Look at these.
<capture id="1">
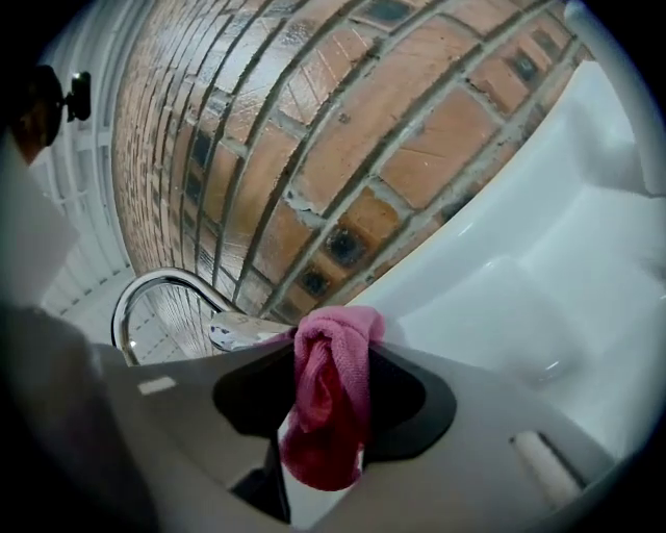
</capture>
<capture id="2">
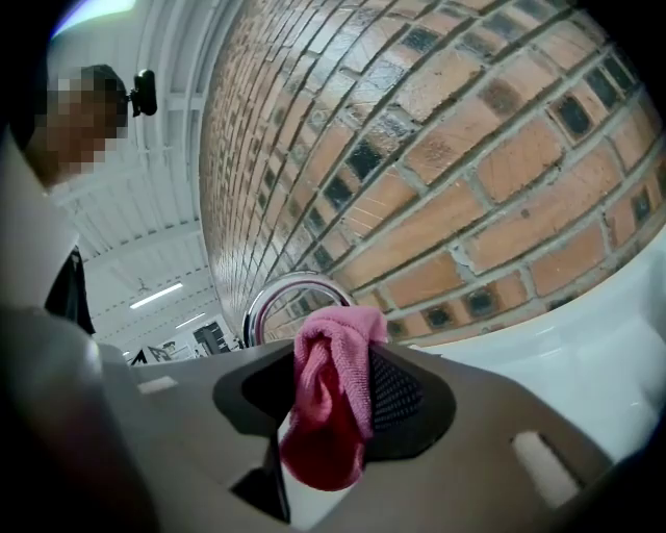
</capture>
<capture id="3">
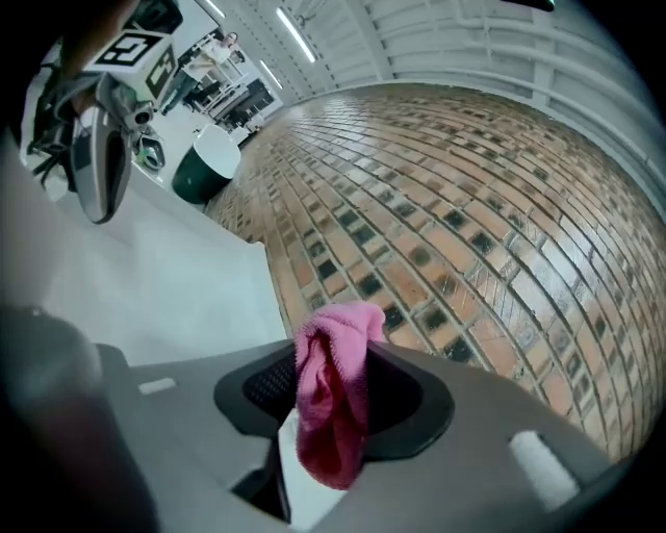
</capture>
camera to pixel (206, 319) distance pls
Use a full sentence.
The camera is separated from pixel (206, 319) by 0.281 meters.
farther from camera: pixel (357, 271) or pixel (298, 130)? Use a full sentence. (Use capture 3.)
Seen from the camera, of pixel (357, 271) and pixel (298, 130) the further one is pixel (298, 130).
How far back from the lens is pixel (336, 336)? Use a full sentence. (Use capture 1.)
From where the picture was taken, pixel (336, 336) is about 0.086 meters away.
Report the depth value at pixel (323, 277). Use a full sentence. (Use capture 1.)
The distance between the lens and pixel (323, 277) is 0.183 meters.
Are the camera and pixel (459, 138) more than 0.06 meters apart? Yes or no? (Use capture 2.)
Yes.
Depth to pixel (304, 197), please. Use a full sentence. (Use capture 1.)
The estimated depth of pixel (304, 197) from the camera is 0.146 meters.
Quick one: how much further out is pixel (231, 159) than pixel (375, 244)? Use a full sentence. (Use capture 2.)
Taking pixel (375, 244) as the reference, pixel (231, 159) is farther away by 0.239 meters.
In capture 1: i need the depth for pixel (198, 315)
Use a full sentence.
In camera coordinates, pixel (198, 315) has a depth of 0.447 meters.
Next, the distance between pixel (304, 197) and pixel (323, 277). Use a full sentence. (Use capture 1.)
Pixel (323, 277) lies at a distance from pixel (304, 197) of about 0.091 meters.
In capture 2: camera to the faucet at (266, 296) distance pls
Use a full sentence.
The depth of the faucet at (266, 296) is 0.163 meters.
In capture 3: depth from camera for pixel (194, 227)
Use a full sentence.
Pixel (194, 227) is at a depth of 0.337 meters.
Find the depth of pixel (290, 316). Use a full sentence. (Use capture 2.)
The distance between the lens and pixel (290, 316) is 0.546 meters.
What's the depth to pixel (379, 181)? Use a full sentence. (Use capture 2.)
The photo places pixel (379, 181) at a depth of 0.192 meters.
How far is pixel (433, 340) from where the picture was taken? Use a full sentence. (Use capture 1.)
The z-distance from the camera to pixel (433, 340) is 0.100 meters.
